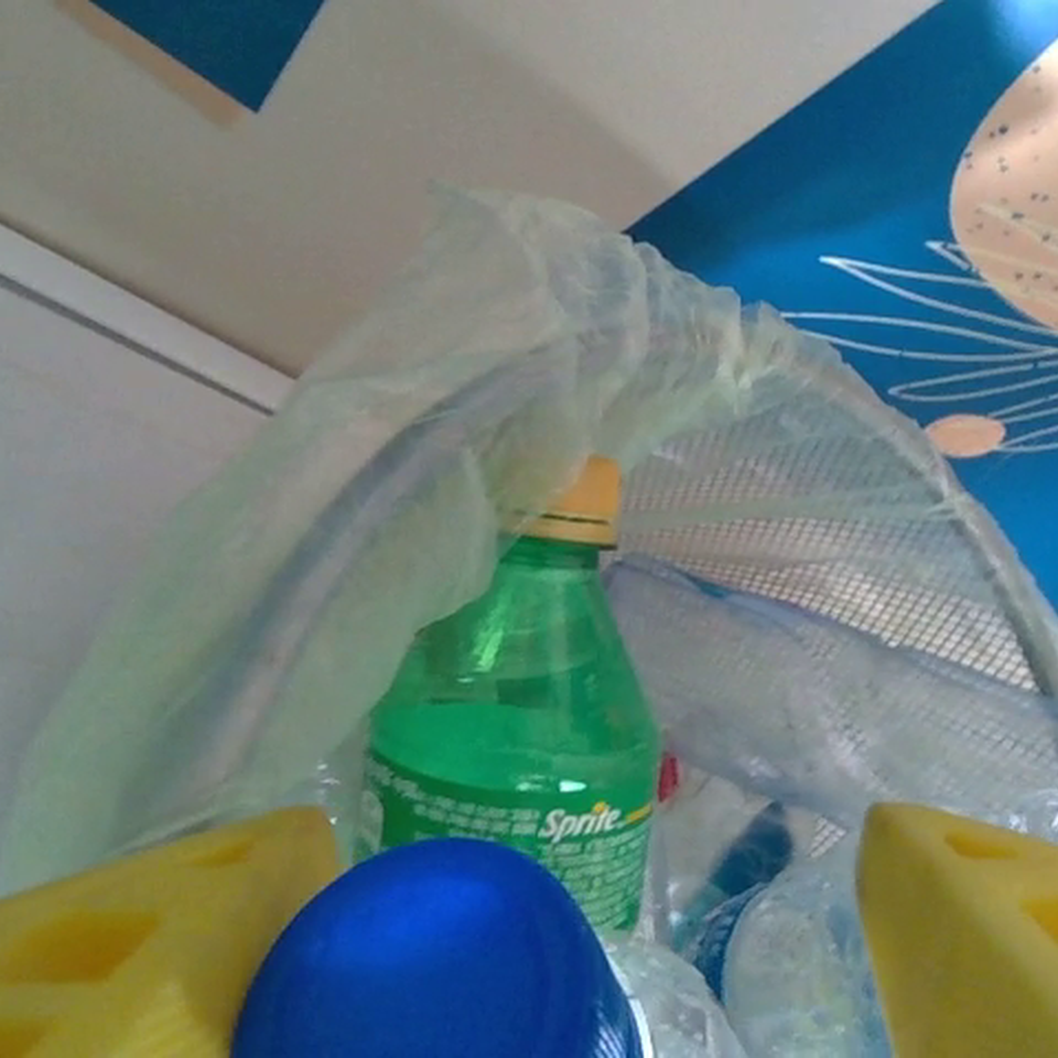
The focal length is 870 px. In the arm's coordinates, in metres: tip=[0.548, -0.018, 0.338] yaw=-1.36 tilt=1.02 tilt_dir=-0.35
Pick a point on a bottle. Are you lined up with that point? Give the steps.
Bottle: pixel (516, 737)
Going straight down, the gripper lands at: (46, 856)
Error right in the image ~ 0.032 m
Error up in the image ~ 0.021 m
Image right, in the arm's axes = (cos(yaw), sin(yaw)) = (cos(-1.36), sin(-1.36)) = (0.209, -0.978)
Image up, in the arm's axes = (-sin(yaw), cos(yaw)) = (0.978, 0.209)
Move = error right * image right + error up * image up = 0.032 * (0.209, -0.978) + 0.021 * (0.978, 0.209) = (0.027, -0.027) m
New position = tip + move = (0.548, -0.018) + (0.027, -0.027) = (0.575, -0.045) m
Distance to move = sqrt(0.027**2 + (-0.027)**2) = 0.038 m
Lined up (within 0.02 m)? 0.038 >= 0.02, so no
